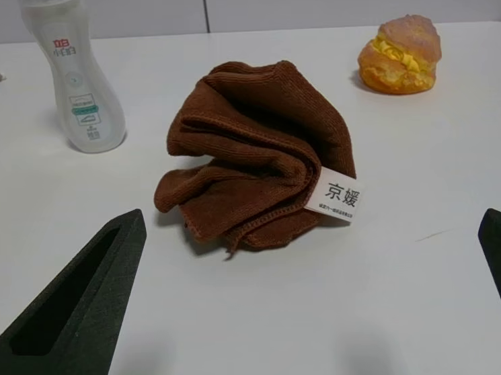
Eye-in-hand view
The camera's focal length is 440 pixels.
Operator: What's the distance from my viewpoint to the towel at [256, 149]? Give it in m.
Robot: approx. 0.245 meters
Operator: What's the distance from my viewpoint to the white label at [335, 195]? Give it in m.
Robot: approx. 0.265 meters
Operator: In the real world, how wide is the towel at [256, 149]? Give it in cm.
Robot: approx. 9.0 centimeters
